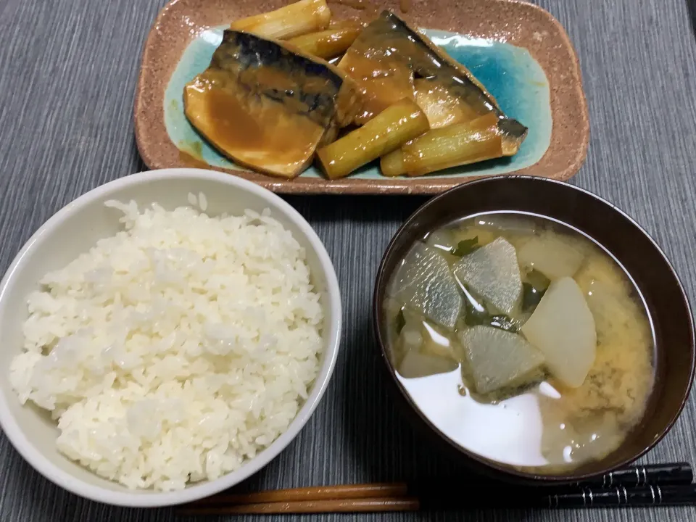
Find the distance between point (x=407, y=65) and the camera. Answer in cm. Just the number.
31.0
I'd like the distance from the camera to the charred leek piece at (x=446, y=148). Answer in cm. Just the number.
28.6
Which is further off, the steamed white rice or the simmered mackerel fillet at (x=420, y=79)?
simmered mackerel fillet
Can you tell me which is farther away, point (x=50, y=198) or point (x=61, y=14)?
point (x=61, y=14)
